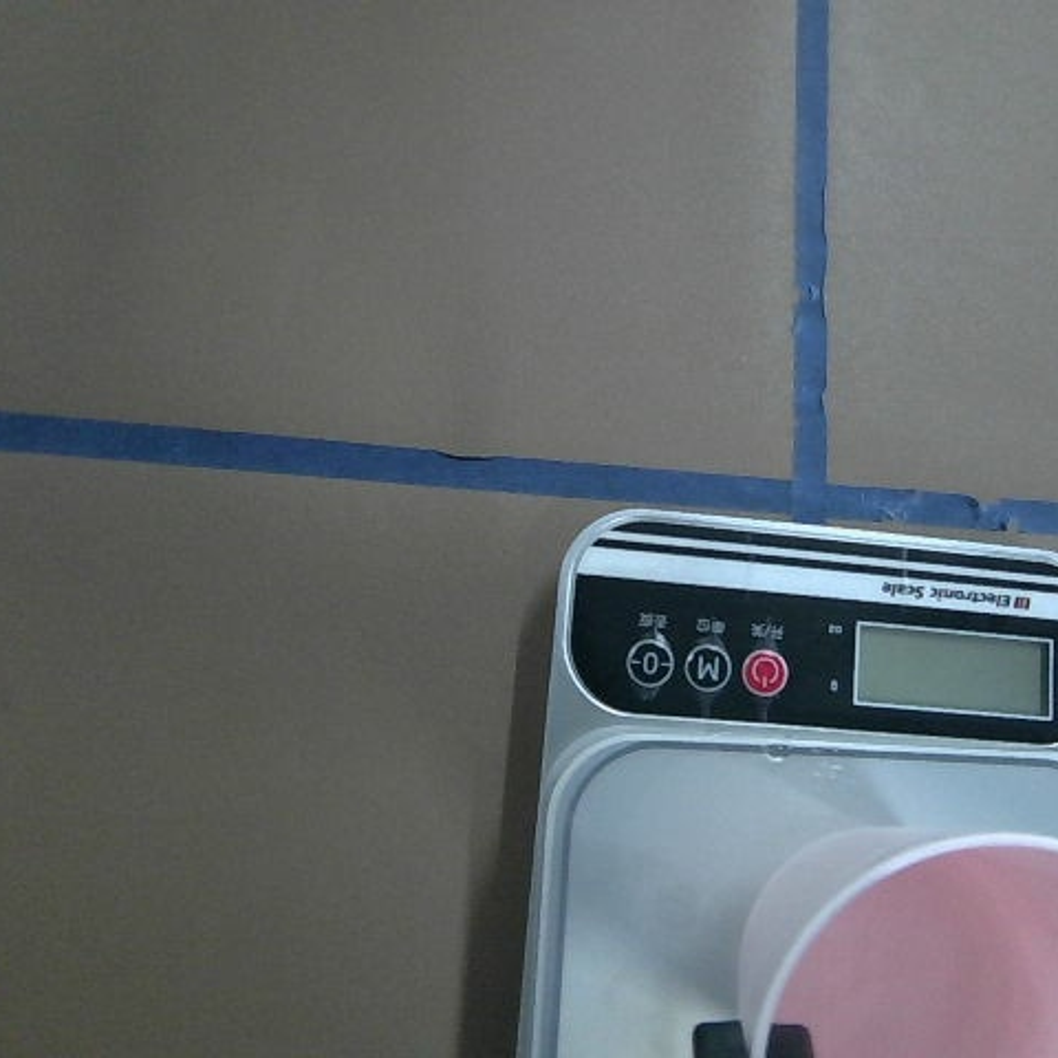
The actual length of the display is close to 2.1 in.
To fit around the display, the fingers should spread 0.8 in.
